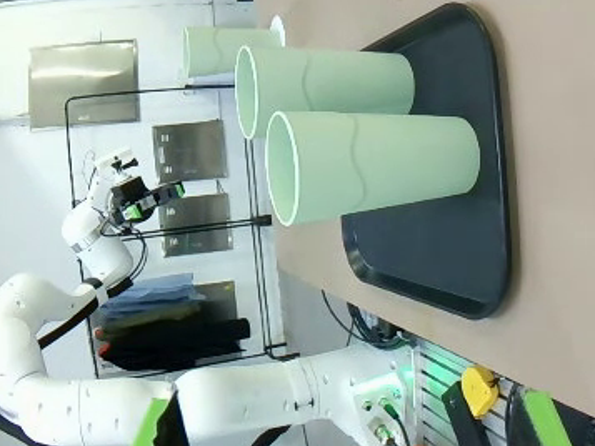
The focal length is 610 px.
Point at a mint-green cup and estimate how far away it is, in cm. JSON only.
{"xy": [335, 165], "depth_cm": 42.5}
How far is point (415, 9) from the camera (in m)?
0.54
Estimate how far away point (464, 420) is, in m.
0.81
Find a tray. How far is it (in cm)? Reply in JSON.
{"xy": [439, 253], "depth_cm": 55.9}
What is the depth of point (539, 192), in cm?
41.7
